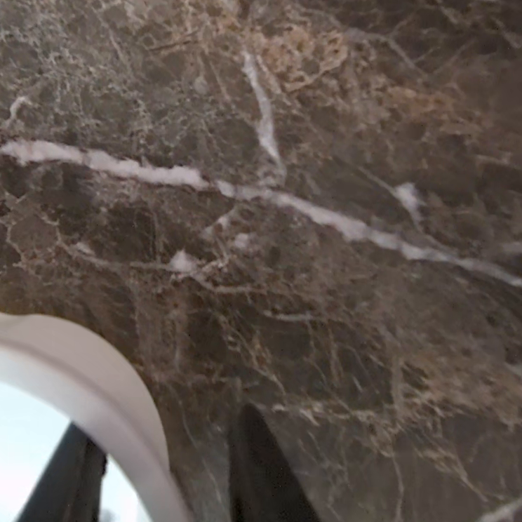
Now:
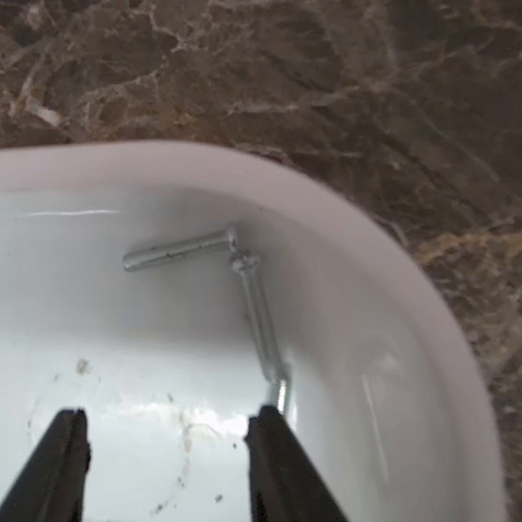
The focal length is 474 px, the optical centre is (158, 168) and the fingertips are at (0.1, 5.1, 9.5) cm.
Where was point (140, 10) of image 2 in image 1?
[2, 220]
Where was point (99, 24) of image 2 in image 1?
out of view
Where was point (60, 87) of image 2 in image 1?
out of view
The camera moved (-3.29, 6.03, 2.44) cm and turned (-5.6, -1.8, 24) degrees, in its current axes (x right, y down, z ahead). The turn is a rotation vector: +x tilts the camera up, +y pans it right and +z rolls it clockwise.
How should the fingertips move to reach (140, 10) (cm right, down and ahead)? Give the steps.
Same point in image 1: (2, 220)
Lens distortion: small
Without the rotation = (2, 220) rotated by (5.6, 1.8, -24) degrees = (44, 229)
Parallax in y = 229 - 10 = 219 px
Pixels from centre = 229 - 168 = 61 px
Depth = (focal length * move down - pixels from centre * move ahead) / parallax = (474 * 6.03 - 61 * 2.44) / 219 = (2858.22 - 148.84) / 219 = 2709.38 / 219 = 12.4 cm
Right of the camera ~ -0.5 cm
Down from the camera ~ -3.9 cm
From the fingertips = (right, down, depth) - fingertips = (-0.5, -3.9, 12.4) - (0.1, 5.1, 9.5) = (-0.6, -9.0, 2.9) cm
Is that point where the fingertips would close? no
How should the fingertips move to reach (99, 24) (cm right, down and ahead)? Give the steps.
Same point in image 1: out of view, so can't triangulate
Depth ~ 13.3 cm
Right of the camera ~ -1.7 cm
Down from the camera ~ -3.8 cm
From the fingertips = (right, down, depth) - fingertips = (-1.7, -3.8, 13.3) - (0.1, 5.1, 9.5) = (-1.8, -8.9, 3.8) cm
Is that point where the fingertips would close? no
